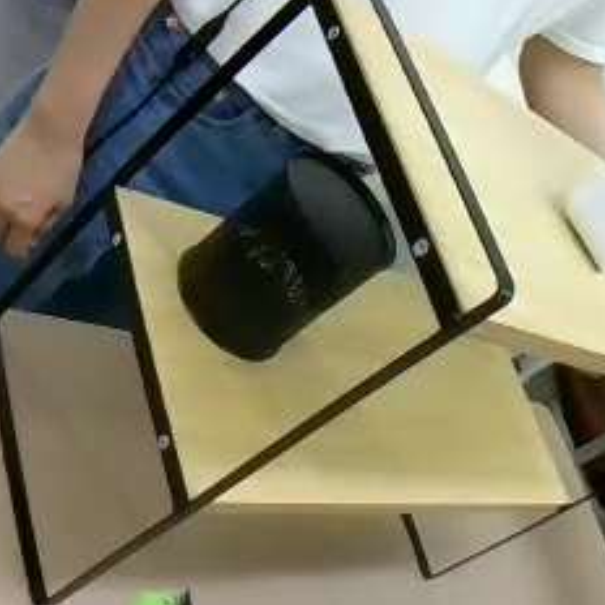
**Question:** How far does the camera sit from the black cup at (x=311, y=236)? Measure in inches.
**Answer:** 19.2in.

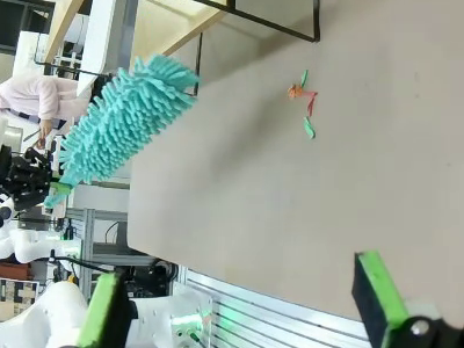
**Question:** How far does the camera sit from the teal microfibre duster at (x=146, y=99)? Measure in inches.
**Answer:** 22.0in.

